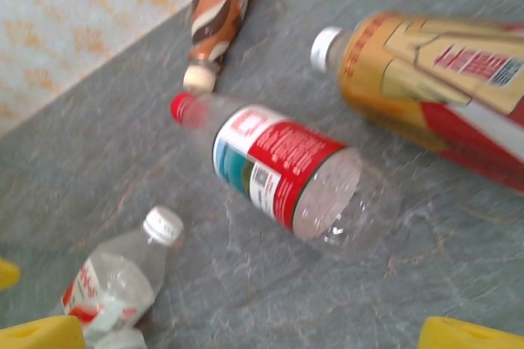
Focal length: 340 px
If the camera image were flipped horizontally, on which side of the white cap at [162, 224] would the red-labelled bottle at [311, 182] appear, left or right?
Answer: left
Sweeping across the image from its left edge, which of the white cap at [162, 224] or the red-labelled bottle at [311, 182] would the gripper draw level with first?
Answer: the white cap
